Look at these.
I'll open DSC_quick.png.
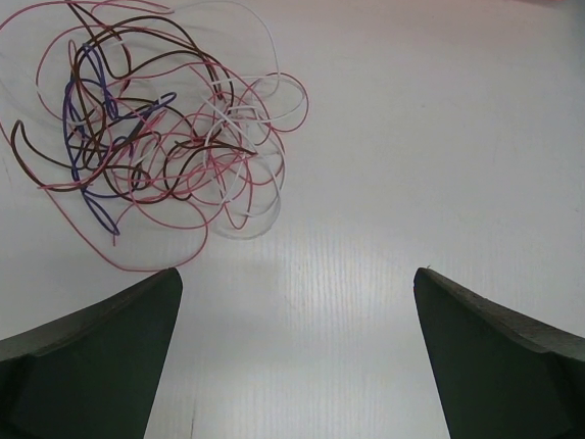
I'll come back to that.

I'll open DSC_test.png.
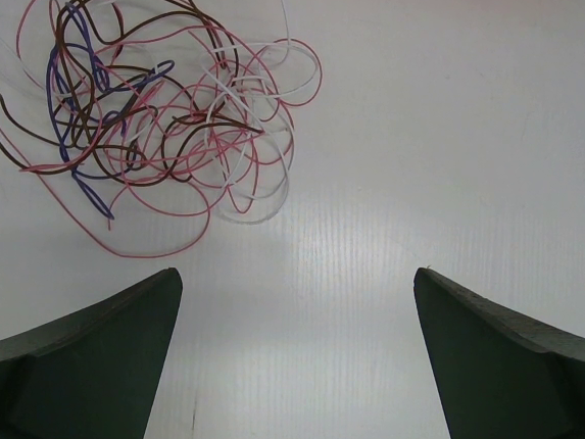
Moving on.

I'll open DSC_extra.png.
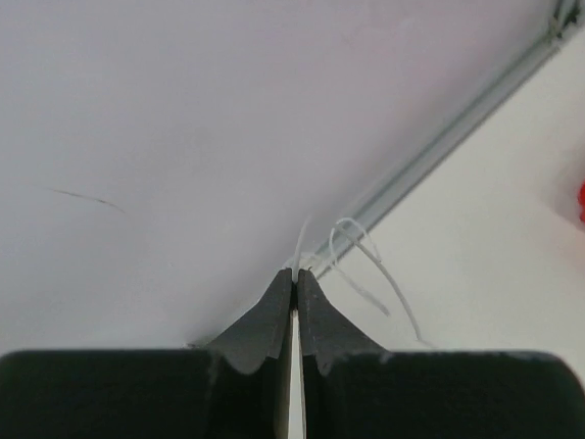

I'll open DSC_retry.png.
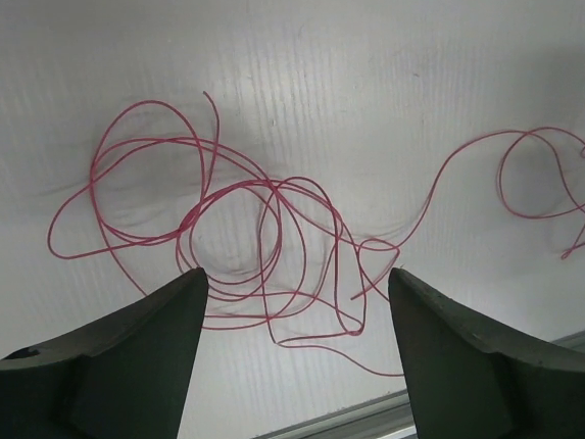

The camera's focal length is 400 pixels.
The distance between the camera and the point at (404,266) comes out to 265 mm.
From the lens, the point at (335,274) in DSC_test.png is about 291 mm away.
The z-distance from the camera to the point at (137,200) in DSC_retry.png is 207 mm.
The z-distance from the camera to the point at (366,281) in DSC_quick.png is 318 mm.
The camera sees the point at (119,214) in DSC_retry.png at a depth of 207 mm.
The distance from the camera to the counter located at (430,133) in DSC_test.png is 309 mm.
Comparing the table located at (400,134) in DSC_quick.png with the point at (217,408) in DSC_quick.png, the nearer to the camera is the point at (217,408) in DSC_quick.png.
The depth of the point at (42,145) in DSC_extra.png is 263 mm.
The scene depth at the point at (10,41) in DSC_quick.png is 288 mm.
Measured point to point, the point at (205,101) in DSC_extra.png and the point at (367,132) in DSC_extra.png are 239 mm apart.
